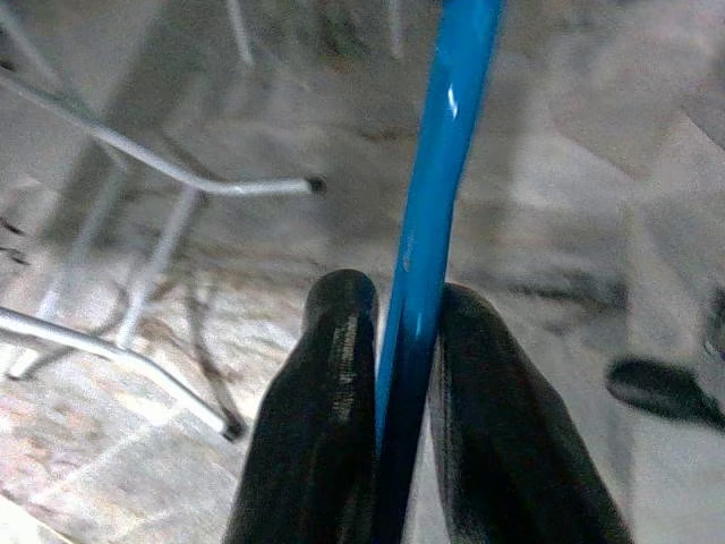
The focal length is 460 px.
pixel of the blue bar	(437,169)
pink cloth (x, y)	pink cloth not visible
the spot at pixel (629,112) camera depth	32.6 in
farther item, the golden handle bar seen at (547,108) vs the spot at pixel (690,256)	golden handle bar not visible
